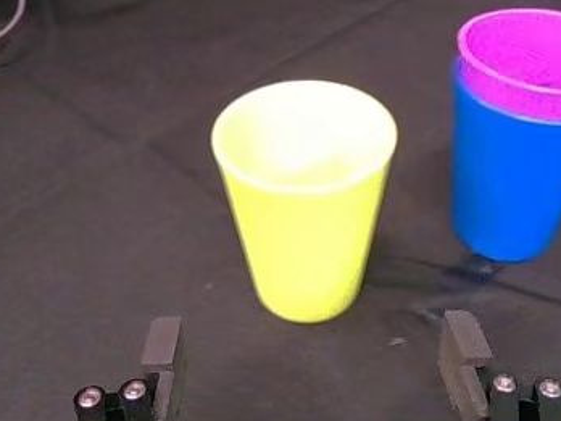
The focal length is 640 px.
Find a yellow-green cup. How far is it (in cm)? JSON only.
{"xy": [303, 199], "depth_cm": 20.1}
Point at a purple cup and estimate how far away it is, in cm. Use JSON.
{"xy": [550, 60], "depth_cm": 26.9}
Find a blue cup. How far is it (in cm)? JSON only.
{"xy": [523, 181], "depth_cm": 24.2}
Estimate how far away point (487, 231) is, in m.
0.268
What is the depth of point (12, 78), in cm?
41.6
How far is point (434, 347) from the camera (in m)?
0.246
